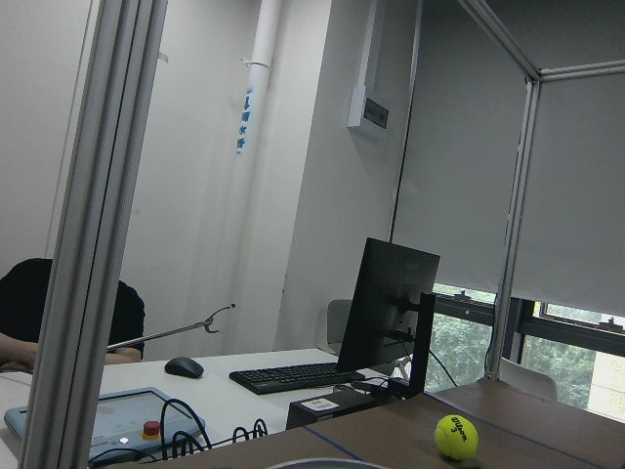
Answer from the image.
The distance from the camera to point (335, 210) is 2.871 metres.
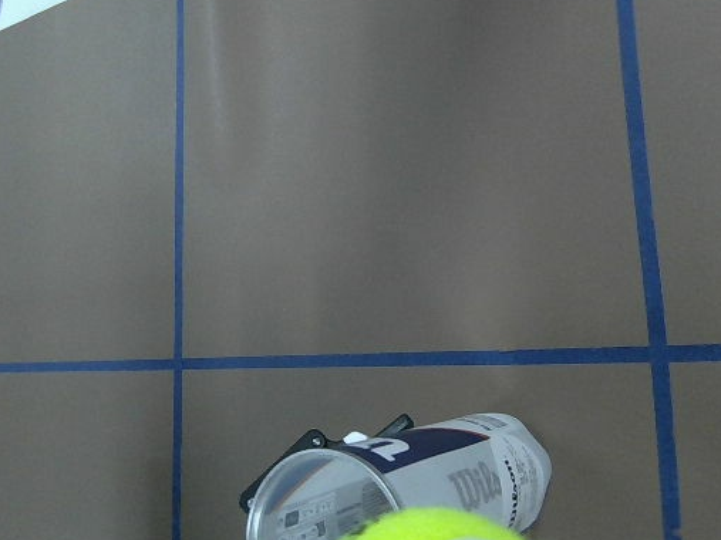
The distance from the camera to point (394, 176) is 0.498 metres.
